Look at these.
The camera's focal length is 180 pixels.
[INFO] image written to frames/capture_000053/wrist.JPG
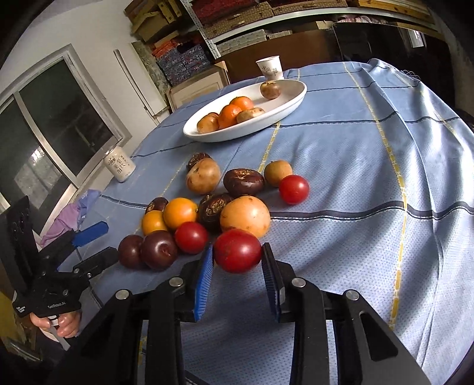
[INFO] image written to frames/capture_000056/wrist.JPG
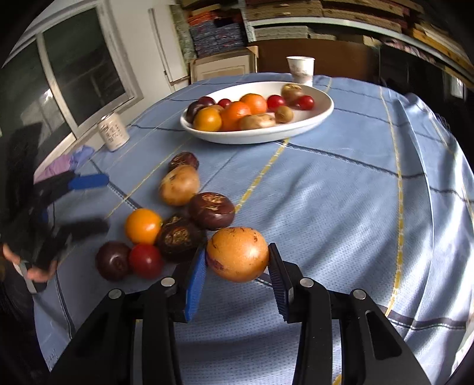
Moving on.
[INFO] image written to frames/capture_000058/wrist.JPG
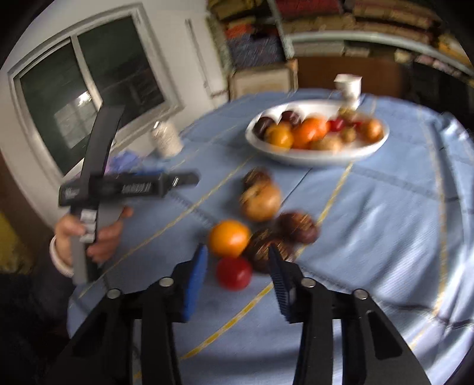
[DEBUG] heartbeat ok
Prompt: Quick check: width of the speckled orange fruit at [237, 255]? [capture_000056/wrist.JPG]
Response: 3.9cm

